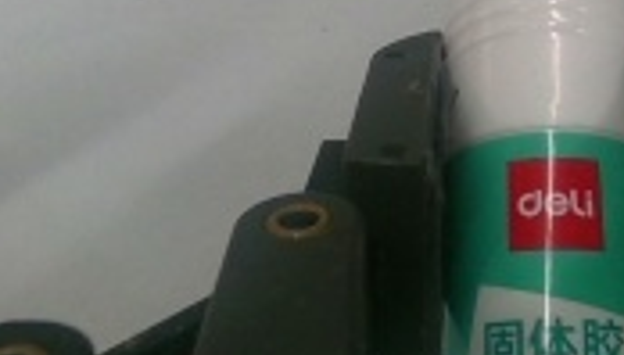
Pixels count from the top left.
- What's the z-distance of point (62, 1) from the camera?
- Approx. 6.6 inches
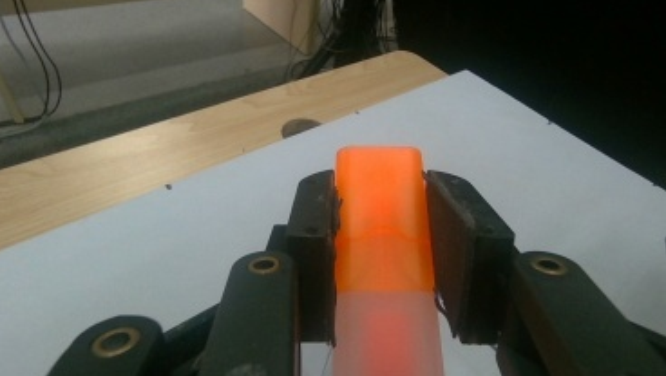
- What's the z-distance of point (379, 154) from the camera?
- Approx. 4.6 inches
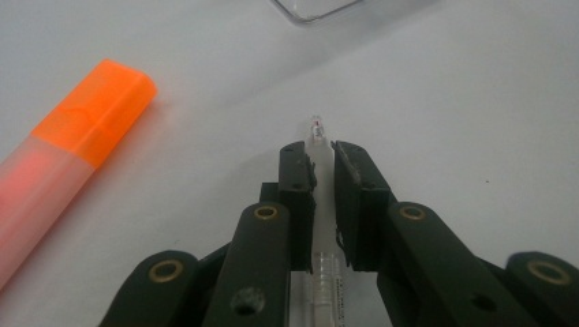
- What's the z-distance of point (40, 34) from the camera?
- Approx. 5.7 inches
